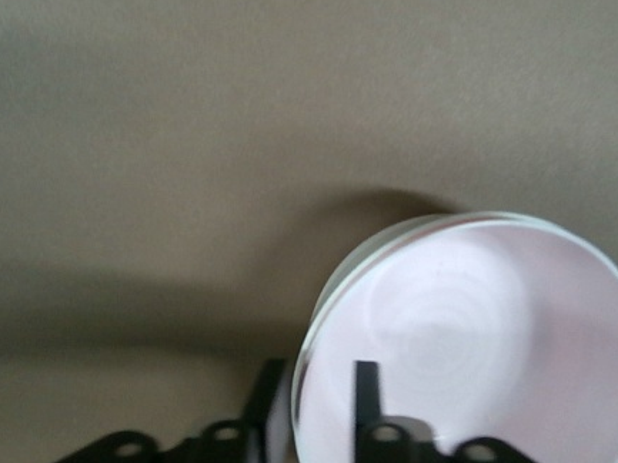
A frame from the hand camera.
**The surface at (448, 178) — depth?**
Estimated at 20.3 cm.

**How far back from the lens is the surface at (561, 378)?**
Somewhere near 18.8 cm.

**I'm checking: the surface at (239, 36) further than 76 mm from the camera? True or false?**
true

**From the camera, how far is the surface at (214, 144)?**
It's roughly 19.3 cm from the lens.

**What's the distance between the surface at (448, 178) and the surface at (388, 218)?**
About 2.7 cm, straight-line.

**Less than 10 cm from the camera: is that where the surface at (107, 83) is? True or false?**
false

